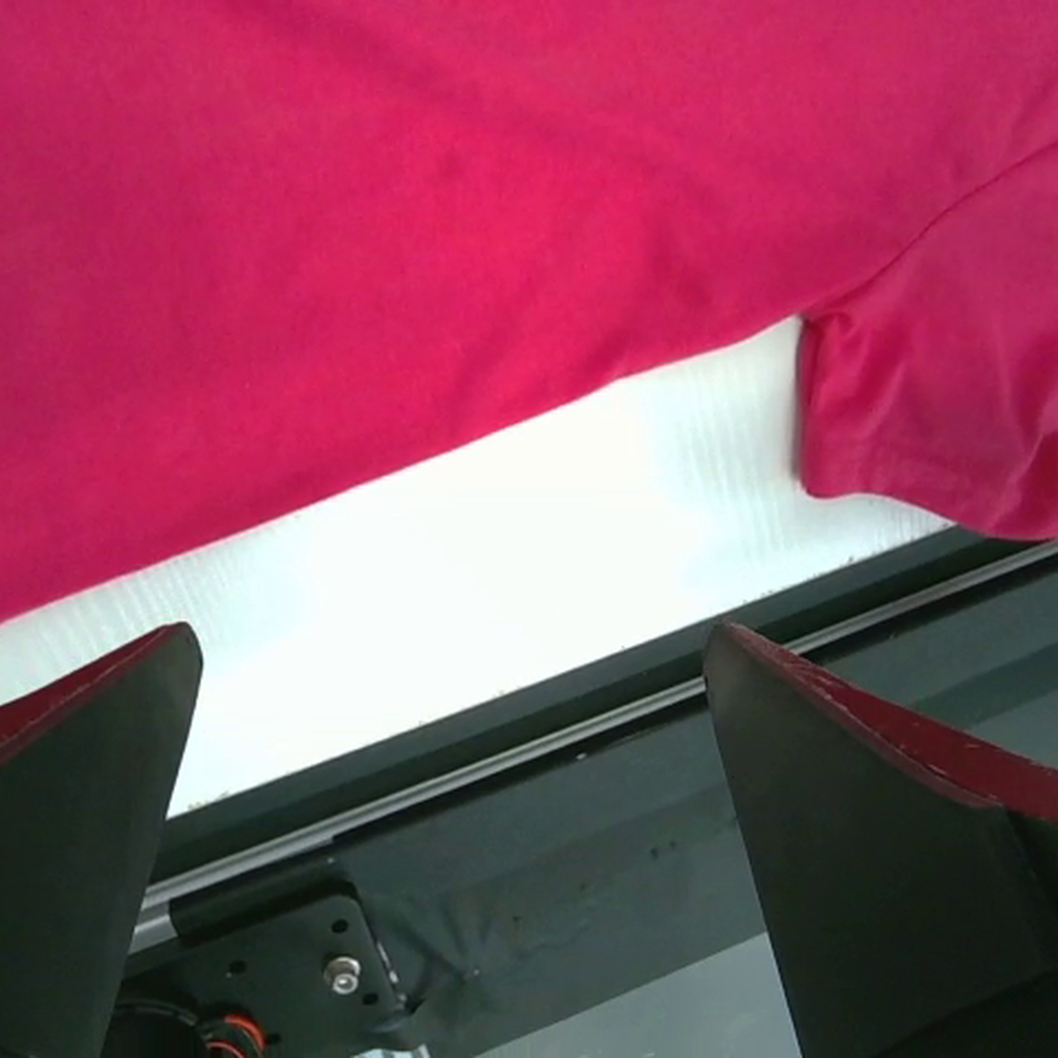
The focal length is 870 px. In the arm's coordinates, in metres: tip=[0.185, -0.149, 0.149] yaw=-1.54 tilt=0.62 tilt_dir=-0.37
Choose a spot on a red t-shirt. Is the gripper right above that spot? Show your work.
Red t-shirt: at (115, 281)
Going straight down, the gripper lands at: (339, 468)
Offset right in the image ≈ -0.060 m
Offset up in the image ≈ 0.058 m
Image right, in the arm's axes = (cos(yaw), sin(yaw)) = (cos(-1.54), sin(-1.54)) = (0.031, -1.000)
Image up, in the arm's axes = (-sin(yaw), cos(yaw)) = (1.000, 0.031)
Move = offset right × image right + offset up × image up = -0.060 × (0.031, -1.000) + 0.058 × (1.000, 0.031) = (0.056, 0.062) m
New position = tip + move = (0.185, -0.149) + (0.056, 0.062) = (0.241, -0.087) m
Distance to move = √(0.056² + 0.062²) = 0.084 m
Lined up (within 0.02 m)? 0.084 ≥ 0.02, so no
